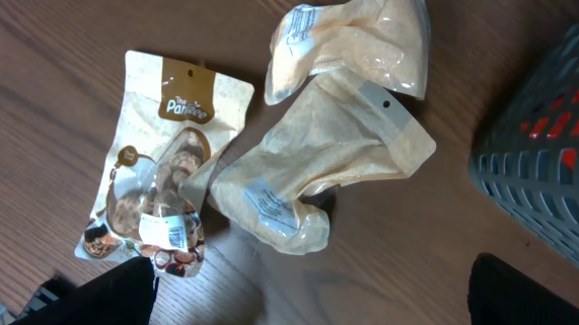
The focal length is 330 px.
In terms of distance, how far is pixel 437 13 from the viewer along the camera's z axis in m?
0.374

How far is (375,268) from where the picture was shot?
37.9 centimetres

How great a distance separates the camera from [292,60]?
0.327 meters

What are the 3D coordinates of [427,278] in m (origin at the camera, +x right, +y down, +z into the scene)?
(0.160, 0.136, 0.380)

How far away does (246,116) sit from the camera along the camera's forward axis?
37.2 cm

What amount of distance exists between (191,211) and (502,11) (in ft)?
1.364

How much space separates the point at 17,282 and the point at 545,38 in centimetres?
67.0

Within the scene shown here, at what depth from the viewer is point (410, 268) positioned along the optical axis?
14.95 inches

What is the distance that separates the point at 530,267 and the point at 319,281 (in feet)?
0.819

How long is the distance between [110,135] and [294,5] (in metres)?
0.255

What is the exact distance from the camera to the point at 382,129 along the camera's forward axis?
0.347 metres

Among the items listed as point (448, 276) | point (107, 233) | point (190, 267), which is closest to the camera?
point (190, 267)

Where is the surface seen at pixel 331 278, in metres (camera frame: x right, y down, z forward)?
(0.048, 0.134, 0.379)

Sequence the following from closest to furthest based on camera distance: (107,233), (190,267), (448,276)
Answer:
1. (190,267)
2. (107,233)
3. (448,276)

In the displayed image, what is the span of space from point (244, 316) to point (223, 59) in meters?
0.295

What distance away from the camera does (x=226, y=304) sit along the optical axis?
0.378m

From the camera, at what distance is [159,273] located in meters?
0.375

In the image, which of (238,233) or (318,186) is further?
(238,233)

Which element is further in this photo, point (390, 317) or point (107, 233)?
point (390, 317)

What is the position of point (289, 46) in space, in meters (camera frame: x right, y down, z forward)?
(0.000, -0.113, 0.319)

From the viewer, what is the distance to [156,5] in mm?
368

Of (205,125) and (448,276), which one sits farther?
(448,276)

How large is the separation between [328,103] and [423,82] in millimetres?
102
